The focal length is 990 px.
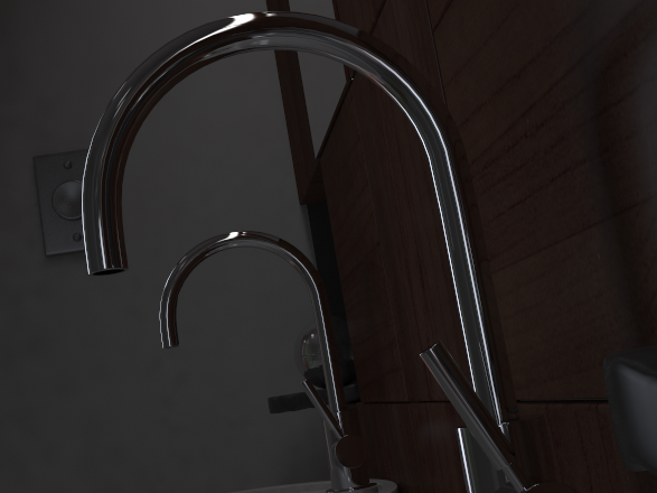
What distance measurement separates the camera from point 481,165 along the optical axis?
60cm

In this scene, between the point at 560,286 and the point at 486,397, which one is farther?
the point at 560,286

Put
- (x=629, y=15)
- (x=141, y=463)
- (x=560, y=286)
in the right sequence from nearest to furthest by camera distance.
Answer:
(x=629, y=15)
(x=560, y=286)
(x=141, y=463)

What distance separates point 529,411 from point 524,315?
58 mm

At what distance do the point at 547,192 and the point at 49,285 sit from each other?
3.87 feet

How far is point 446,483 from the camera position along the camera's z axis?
83 centimetres

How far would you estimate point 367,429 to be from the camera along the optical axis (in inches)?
48.3

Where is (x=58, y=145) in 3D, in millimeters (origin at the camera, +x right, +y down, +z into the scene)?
(-435, -163, 1577)

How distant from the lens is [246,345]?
156 centimetres

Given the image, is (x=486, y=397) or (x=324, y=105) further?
(x=324, y=105)

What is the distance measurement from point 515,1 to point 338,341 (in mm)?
897

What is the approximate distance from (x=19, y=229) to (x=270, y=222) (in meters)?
0.40

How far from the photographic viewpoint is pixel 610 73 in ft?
1.35

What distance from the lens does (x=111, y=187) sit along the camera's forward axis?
46cm

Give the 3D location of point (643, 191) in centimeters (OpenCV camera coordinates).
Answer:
(12, -2, 40)

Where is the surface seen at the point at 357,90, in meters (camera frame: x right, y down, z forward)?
(0.03, -0.15, 0.96)

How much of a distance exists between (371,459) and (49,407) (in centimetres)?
55

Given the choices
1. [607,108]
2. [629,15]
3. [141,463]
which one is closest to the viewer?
[629,15]

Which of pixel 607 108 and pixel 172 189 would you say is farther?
pixel 172 189

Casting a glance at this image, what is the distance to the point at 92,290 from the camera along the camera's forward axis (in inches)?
60.9

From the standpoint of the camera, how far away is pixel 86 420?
4.97 ft

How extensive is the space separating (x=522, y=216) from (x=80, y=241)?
1116 millimetres

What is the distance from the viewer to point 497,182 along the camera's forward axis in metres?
0.58
